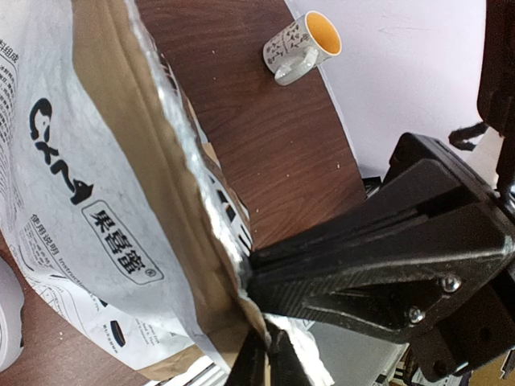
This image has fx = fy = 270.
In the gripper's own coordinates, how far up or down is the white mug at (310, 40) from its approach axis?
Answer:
16.1 centimetres up.
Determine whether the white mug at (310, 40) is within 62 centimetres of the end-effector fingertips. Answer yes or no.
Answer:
Yes.
